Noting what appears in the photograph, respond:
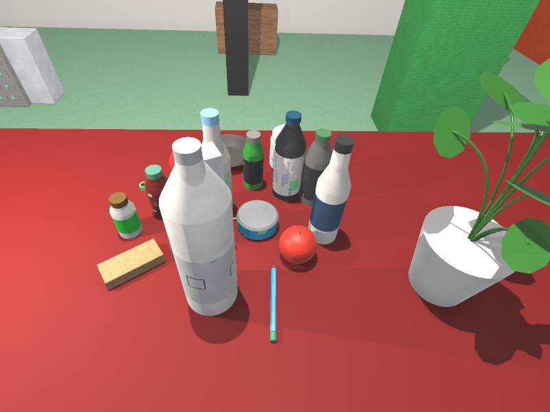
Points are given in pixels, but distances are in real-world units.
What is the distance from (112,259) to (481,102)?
85.33 inches

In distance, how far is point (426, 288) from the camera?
551 millimetres

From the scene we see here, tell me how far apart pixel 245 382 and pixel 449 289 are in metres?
0.348

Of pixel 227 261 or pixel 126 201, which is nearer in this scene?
pixel 227 261

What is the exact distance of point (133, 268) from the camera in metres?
0.563

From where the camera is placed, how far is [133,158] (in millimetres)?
804

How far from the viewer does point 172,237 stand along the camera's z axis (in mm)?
400

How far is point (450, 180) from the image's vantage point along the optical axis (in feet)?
2.665

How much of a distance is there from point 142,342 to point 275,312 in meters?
0.212

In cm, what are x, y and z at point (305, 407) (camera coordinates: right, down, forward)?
(4.3, 28.2, 45.0)

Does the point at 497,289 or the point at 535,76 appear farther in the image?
the point at 497,289

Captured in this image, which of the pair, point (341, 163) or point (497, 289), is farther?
point (497, 289)

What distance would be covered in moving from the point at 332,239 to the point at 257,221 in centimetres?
15.5

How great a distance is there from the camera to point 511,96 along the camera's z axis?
19.00 inches

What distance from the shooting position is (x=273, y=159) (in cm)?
77.8

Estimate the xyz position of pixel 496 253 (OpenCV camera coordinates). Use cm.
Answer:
(33.9, 7.2, 49.2)

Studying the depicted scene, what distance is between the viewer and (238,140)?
33.66 inches
